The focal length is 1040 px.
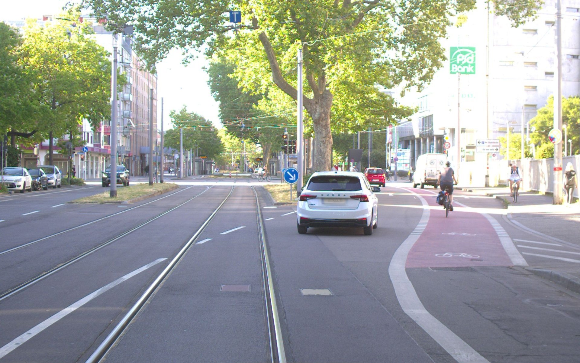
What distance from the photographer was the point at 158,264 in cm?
1597

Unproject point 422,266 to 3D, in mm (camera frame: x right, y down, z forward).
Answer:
(2126, 1399, 16403)

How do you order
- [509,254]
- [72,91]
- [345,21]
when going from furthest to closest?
[72,91] → [345,21] → [509,254]

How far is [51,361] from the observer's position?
8153 millimetres

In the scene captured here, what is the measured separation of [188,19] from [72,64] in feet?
92.9

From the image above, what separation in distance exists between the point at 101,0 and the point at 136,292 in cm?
4330

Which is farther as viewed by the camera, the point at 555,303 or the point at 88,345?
the point at 555,303

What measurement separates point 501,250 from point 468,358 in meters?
11.7

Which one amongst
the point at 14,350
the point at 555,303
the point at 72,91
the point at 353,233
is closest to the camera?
the point at 14,350

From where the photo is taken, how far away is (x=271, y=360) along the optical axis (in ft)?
27.3

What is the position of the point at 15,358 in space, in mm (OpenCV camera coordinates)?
(-2163, 1424, 8228)

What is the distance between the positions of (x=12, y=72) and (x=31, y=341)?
163ft

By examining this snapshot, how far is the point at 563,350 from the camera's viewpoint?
9.03m

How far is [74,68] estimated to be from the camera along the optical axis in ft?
252

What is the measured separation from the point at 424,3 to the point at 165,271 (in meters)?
36.2

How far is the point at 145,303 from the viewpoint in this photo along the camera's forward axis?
11692mm

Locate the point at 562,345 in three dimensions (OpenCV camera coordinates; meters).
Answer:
(2.42, 1.47, 9.13)

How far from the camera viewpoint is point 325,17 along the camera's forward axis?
47323mm

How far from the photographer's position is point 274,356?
27.7ft

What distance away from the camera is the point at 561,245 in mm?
21547

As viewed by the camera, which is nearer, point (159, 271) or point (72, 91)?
point (159, 271)

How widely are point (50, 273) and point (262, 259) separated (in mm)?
3842

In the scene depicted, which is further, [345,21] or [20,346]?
[345,21]
